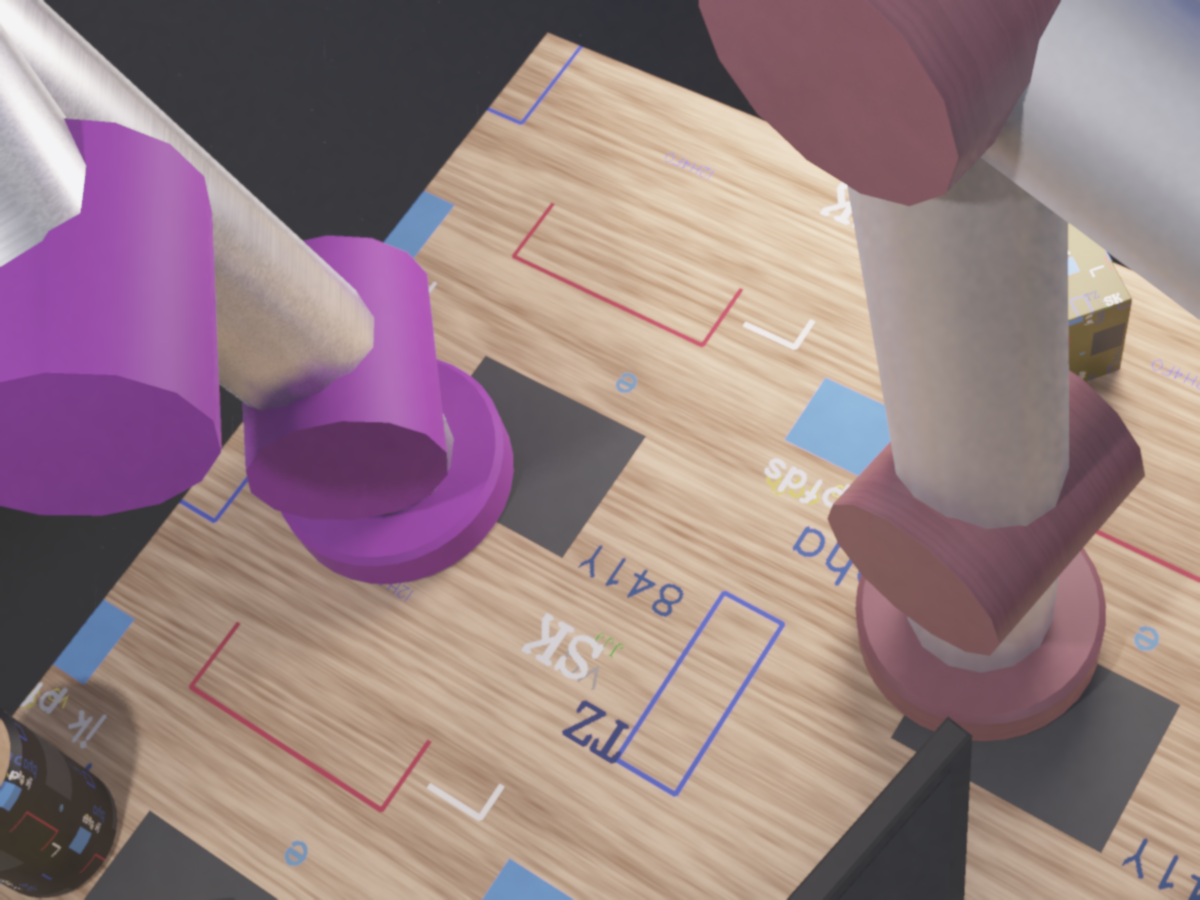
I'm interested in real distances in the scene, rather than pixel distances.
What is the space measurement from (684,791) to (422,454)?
23.3 cm

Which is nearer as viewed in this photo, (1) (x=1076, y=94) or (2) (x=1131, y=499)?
(1) (x=1076, y=94)

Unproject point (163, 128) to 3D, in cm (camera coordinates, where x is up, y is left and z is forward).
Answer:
(14.3, 19.4, 77.6)

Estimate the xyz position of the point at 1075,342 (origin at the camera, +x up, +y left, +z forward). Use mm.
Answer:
(60, -267, 981)

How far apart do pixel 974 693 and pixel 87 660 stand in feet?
1.722

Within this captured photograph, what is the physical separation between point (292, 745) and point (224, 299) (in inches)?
11.86

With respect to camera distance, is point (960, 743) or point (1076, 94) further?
point (1076, 94)

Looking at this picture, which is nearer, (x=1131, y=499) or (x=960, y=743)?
(x=960, y=743)

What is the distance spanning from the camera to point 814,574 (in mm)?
999

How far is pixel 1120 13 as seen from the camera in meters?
0.505

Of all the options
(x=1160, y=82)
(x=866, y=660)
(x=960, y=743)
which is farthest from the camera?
(x=866, y=660)

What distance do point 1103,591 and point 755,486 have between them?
0.689 ft

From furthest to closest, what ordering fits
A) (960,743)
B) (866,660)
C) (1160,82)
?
(866,660) > (1160,82) > (960,743)

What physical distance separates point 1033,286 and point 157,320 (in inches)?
12.71

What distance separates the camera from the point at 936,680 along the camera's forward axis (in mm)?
921

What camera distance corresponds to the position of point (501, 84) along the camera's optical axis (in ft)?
7.761

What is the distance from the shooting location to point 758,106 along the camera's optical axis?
568 millimetres

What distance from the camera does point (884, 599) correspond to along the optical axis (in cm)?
94.7

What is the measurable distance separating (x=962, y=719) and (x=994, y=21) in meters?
0.503

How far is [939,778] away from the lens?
0.454 metres

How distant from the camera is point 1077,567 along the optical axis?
3.074 feet

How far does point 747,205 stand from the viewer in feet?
3.694

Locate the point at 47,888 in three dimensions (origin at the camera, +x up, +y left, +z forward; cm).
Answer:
(-24.3, 30.6, 96.7)
